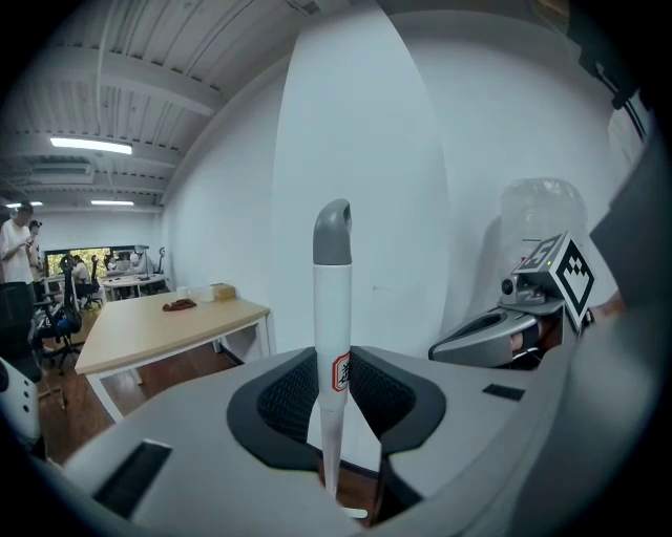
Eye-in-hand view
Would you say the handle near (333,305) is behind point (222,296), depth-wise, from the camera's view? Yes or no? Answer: No.
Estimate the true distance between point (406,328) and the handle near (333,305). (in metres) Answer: Best guess: 0.328 metres.
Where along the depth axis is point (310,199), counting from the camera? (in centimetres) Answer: It's 43.5 centimetres away.
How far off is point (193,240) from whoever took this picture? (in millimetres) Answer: Point (193,240) sits about 1547 millimetres away.
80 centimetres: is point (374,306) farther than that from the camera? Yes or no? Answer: No.
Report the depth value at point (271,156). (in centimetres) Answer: The camera is 82.8 centimetres from point (271,156).
